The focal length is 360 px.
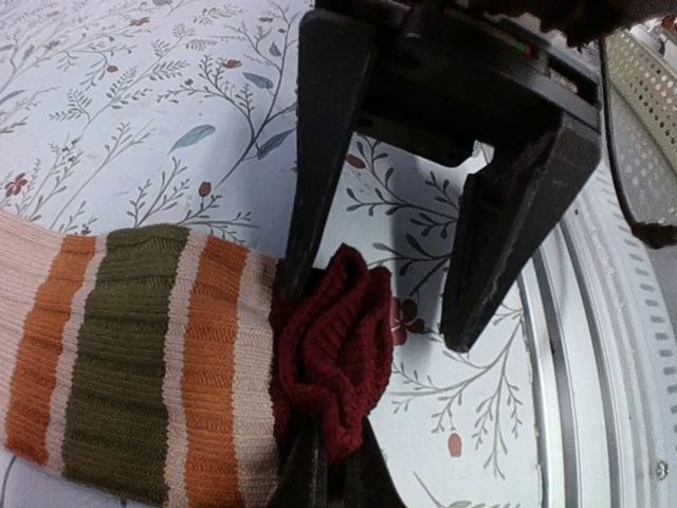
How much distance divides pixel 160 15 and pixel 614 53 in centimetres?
58.5

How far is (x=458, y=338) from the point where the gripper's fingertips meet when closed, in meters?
0.045

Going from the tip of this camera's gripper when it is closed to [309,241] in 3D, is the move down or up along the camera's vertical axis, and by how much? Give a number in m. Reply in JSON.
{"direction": "up", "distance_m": 0.054}

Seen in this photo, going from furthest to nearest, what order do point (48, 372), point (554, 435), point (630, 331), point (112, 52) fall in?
point (112, 52)
point (630, 331)
point (554, 435)
point (48, 372)

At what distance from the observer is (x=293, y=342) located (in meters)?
0.097

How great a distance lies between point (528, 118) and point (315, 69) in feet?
0.210

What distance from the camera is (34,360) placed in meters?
0.080

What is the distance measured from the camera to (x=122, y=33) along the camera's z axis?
0.681ft

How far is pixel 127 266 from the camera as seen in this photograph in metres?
0.101

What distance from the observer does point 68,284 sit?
0.096 metres

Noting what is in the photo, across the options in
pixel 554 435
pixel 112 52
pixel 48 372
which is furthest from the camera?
pixel 112 52

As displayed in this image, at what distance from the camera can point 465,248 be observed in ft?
0.407

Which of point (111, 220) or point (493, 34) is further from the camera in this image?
point (111, 220)

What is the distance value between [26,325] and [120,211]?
6.0 cm

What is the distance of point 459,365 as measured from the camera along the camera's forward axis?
121mm

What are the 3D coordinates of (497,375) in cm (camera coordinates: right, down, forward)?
(6.1, 4.8, 12.2)

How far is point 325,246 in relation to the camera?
0.454 feet

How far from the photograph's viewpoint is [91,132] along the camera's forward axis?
0.148m

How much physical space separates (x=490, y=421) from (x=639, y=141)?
37.9 centimetres

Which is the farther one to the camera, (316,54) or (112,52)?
(112,52)

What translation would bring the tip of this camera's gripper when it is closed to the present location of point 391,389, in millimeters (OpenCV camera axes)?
(18, -5, 19)

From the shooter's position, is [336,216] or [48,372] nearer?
[48,372]

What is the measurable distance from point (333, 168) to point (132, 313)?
70 mm

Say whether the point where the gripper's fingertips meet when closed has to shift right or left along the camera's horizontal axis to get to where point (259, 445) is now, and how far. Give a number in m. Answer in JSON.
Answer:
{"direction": "left", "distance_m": 0.021}

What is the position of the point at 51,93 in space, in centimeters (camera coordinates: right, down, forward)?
(-17.5, -9.5, 16.0)

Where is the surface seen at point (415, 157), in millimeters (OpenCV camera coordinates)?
(41, -47, 178)

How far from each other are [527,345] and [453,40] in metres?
0.117
